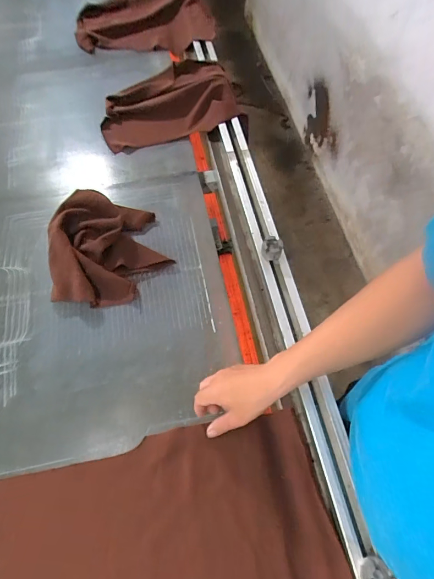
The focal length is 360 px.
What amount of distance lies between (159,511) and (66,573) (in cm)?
14.0

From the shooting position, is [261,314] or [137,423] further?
[261,314]

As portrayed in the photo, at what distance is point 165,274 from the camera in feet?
2.302

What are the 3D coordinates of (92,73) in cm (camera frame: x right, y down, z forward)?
(-32.9, -56.6, 95.8)

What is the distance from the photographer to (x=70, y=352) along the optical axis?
0.618 m

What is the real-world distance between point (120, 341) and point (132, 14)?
0.880 meters

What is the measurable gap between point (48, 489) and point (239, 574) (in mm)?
298

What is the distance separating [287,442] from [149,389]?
23.4 cm

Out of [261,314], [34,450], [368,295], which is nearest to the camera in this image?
[368,295]

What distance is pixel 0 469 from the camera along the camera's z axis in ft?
1.740

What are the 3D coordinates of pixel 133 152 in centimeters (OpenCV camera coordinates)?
(-19.4, -31.7, 83.9)

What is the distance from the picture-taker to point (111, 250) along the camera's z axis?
676 millimetres

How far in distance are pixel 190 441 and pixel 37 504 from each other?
0.232 meters

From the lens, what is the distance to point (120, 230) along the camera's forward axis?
705mm

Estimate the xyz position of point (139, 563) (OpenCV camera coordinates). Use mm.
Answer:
(-108, 384, 493)

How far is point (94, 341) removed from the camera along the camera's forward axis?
630mm

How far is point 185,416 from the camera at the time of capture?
1.859 ft

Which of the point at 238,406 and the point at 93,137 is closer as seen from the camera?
the point at 238,406

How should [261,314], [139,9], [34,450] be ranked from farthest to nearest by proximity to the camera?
1. [139,9]
2. [261,314]
3. [34,450]

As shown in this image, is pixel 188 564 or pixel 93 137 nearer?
pixel 188 564

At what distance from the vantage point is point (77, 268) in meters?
0.651

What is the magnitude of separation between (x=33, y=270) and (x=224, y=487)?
517 millimetres

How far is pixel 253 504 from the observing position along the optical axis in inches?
20.67
